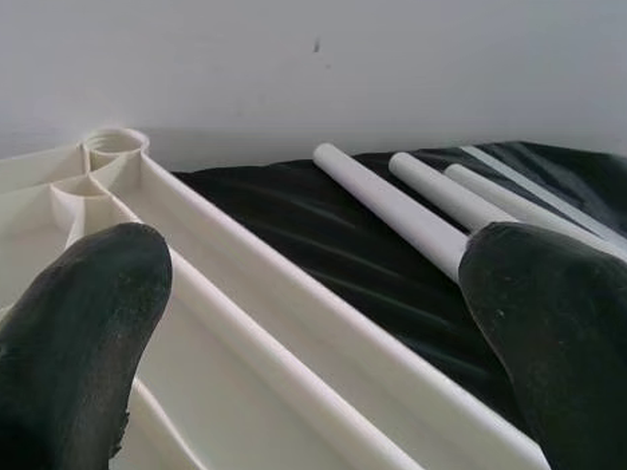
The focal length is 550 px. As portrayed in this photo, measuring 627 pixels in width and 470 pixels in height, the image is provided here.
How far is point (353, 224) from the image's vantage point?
51.3 centimetres

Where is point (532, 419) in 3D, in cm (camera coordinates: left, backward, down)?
(-3.2, -8.3, 2.7)

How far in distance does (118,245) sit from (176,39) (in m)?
0.43

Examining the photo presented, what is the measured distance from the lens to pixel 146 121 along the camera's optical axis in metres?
0.49

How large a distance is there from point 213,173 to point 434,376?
12.83 inches

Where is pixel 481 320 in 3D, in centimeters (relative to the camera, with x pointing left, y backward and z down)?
(-2.9, -9.8, 1.5)

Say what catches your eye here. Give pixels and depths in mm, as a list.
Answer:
- white tabletop [243, 346]: 333 mm

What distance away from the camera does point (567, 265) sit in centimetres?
7.6

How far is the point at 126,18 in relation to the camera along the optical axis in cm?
44.0

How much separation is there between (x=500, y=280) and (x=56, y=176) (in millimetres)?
446

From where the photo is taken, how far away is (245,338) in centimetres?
33.4

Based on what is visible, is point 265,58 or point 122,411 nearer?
point 122,411

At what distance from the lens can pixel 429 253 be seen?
18.51 inches

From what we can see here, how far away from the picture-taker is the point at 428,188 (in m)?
0.58

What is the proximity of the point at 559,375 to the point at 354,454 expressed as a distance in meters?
0.22

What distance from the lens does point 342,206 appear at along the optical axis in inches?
21.15

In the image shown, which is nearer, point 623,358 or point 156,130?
point 623,358

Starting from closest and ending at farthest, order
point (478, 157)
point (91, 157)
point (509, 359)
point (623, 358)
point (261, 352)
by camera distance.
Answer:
point (623, 358)
point (509, 359)
point (261, 352)
point (91, 157)
point (478, 157)
